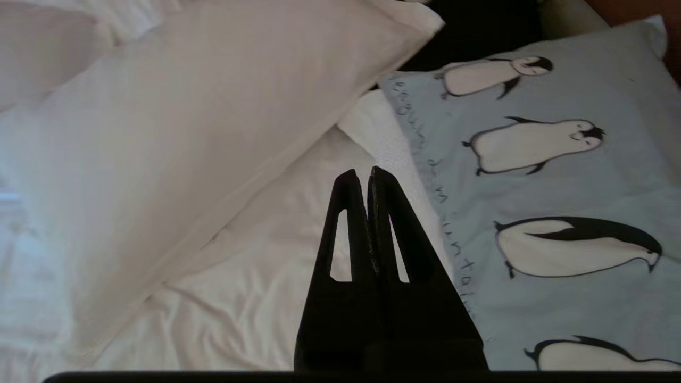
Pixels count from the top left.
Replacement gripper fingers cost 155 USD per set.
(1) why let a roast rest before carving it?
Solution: Resting helps the meat hold on to its juices when it's cut.
(2) How far away from the viewer does pixel (109, 212) sit, in centimetres?
Solution: 48.5 centimetres
(3) How much distance separates the camera from pixel (159, 141), in centimetres?
Solution: 50.1 centimetres
(4) How much distance separates the camera from the penguin pillow at (537, 212), in centimetres?
Solution: 33.6 centimetres
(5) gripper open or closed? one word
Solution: Closed
(6) Would you say pixel (594, 105) or pixel (59, 263) is farther from the camera?
Solution: pixel (59, 263)
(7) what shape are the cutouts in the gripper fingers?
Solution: The cutouts are long and narrow, tapering toward the fingertips.
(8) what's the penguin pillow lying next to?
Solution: It's lying next to a plain white pillow on the bed.
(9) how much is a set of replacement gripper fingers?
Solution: A set of replacement gripper fingers costs 155 USD.
